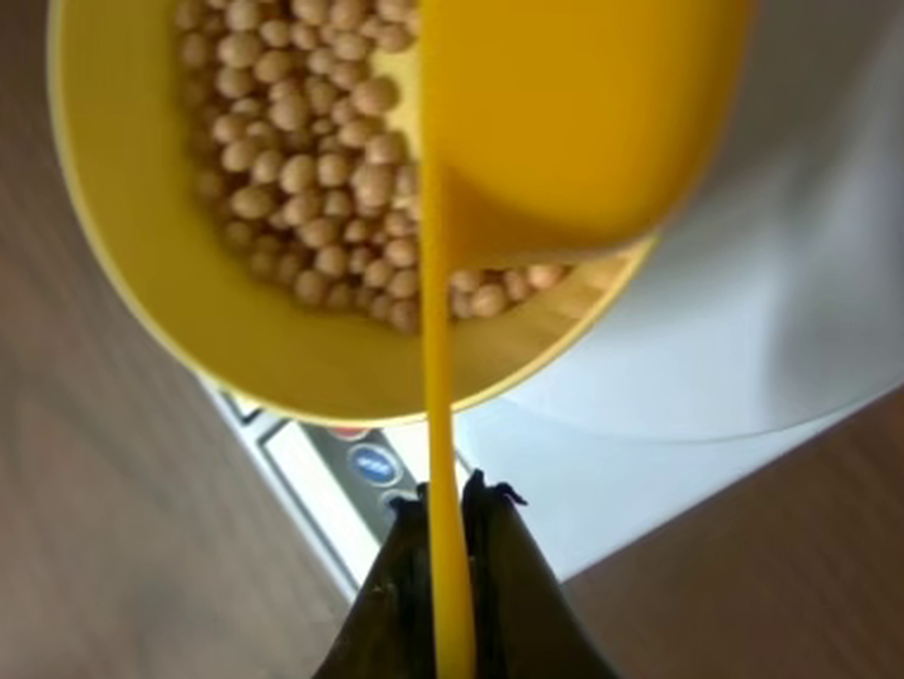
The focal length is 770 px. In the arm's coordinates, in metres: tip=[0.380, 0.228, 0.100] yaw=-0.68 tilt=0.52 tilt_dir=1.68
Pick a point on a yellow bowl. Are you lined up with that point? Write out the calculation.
Yellow bowl: at (112, 24)
Where the gripper would land: (570, 427)
Error right in the image ≈ -0.082 m
Error up in the image ≈ 0.081 m
Image right, in the arm's axes = (cos(yaw), sin(yaw)) = (cos(-0.68), sin(-0.68)) = (0.778, -0.629)
Image up, in the arm's axes = (-sin(yaw), cos(yaw)) = (0.629, 0.778)
Move = error right × image right + error up × image up = -0.082 × (0.778, -0.629) + 0.081 × (0.629, 0.778) = (-0.013, 0.115) m
Goal = tip + move = (0.380, 0.228) + (-0.013, 0.115) = (0.367, 0.343) m
Length of the move = √((-0.013)² + 0.115²) = 0.116 m
Lined up (within 0.02 m)? 0.116 ≥ 0.02, so no
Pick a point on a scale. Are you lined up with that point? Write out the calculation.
Scale: at (860, 233)
Where the gripper would land: (570, 427)
Error right in the image ≈ 0.053 m
Error up in the image ≈ 0.041 m
Image right, in the arm's axes = (cos(yaw), sin(yaw)) = (cos(-0.68), sin(-0.68)) = (0.778, -0.629)
Image up, in the arm's axes = (-sin(yaw), cos(yaw)) = (0.629, 0.778)
Move = error right × image right + error up × image up = 0.053 × (0.778, -0.629) + 0.041 × (0.629, 0.778) = (0.067, -0.001) m
Goal = tip + move = (0.380, 0.228) + (0.067, -0.001) = (0.447, 0.227) m
Length of the move = √(0.067² + (-0.001)²) = 0.067 m
Lined up (within 0.02 m)? 0.067 ≥ 0.02, so no
